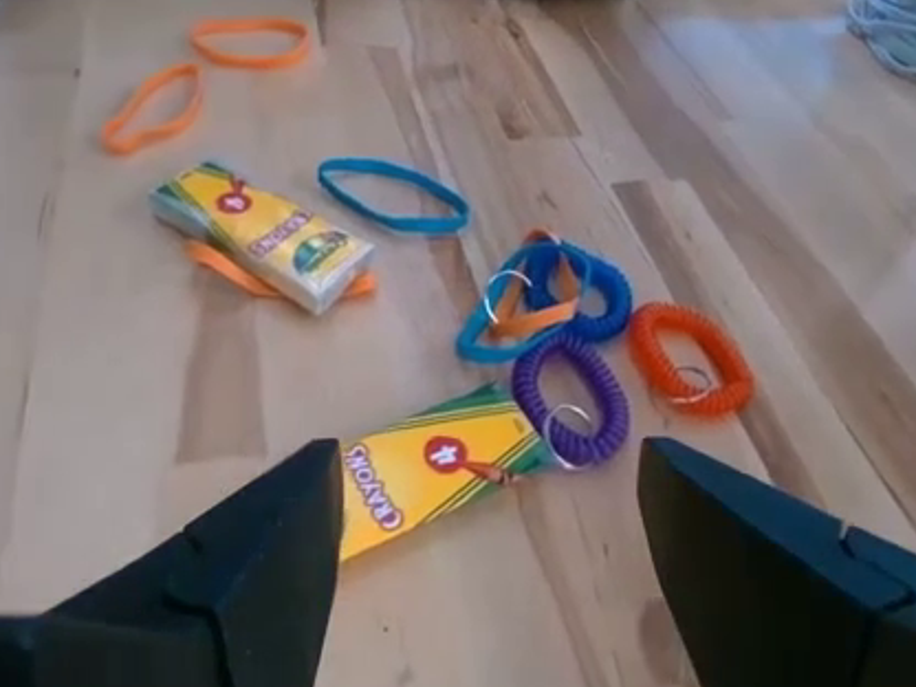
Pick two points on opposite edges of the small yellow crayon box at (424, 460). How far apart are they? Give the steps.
Physical size ≈ 3.6 cm
Opposite edges: (406, 419), (448, 511)
Apparent size = √((448 − 406)² + (511 − 419)²) = 101 px
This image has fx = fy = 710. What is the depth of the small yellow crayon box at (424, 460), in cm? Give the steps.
Depth = focal length × physical size ÷ apparent size = 710 × 3.6 ÷ 101 = 25.3 cm
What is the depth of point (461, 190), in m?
0.353
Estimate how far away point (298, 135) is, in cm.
36.6
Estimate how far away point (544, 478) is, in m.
0.256
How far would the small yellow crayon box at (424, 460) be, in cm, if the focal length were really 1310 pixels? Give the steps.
Depth = focal length × physical size ÷ apparent size = 1310 × 3.6 ÷ 101 = 46.7 cm
